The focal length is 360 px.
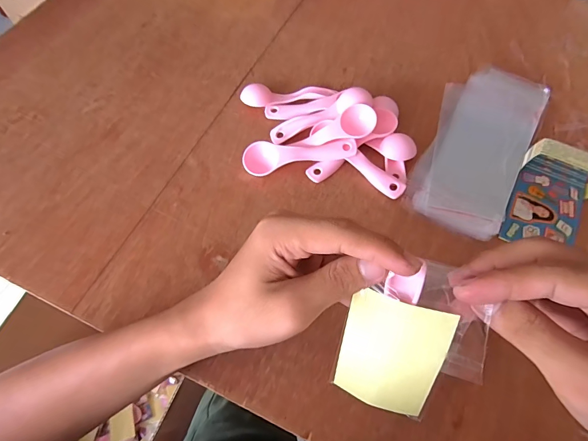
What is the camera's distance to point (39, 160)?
1.271 feet

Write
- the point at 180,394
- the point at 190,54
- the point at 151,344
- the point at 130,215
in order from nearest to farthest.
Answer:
the point at 151,344
the point at 130,215
the point at 190,54
the point at 180,394

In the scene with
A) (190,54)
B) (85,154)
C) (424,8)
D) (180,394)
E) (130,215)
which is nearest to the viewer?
(130,215)

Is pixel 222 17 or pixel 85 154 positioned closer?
pixel 85 154

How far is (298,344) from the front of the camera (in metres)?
0.295

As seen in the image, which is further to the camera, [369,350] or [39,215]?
[39,215]

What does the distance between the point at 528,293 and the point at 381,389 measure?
115mm

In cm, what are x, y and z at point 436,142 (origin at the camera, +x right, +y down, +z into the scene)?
(15.4, -8.4, 38.4)

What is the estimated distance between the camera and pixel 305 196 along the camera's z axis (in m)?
0.364

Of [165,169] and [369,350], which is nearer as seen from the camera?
[369,350]

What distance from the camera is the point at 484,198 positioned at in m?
0.351

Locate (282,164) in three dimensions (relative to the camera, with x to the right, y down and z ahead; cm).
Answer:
(-1.2, -5.8, 36.8)

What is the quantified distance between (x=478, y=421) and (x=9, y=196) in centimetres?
47.6

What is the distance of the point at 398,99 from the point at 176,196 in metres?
0.281

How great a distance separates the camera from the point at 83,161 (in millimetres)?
393

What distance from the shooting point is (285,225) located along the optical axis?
0.196 meters

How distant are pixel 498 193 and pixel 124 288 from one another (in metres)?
0.366

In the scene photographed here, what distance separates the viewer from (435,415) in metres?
0.273

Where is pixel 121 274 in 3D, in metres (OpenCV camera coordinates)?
(-0.157, 0.049, 0.323)

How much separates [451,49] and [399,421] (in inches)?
17.59

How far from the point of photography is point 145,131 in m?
0.410

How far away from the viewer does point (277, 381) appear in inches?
11.11

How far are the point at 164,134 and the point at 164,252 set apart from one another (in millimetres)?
152
